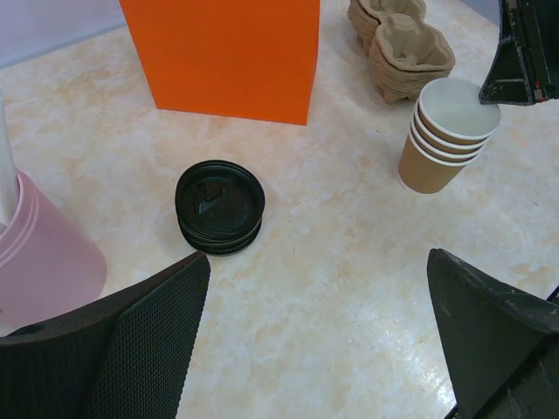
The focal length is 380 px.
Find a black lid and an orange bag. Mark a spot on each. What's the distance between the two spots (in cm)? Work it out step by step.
Black lid: at (220, 196), depth ≈ 41.0 cm
Orange bag: at (228, 51), depth ≈ 43.4 cm
Gap across the image ≈ 16.8 cm
Depth gap = 43.4 - 41.0 = 2.4 cm
Total distance = √(gap across the image² + depth gap²) = √(16.8² + 2.4²) = 17.0 cm
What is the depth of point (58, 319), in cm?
7.9
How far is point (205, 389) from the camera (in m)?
0.361
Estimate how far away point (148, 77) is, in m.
0.475
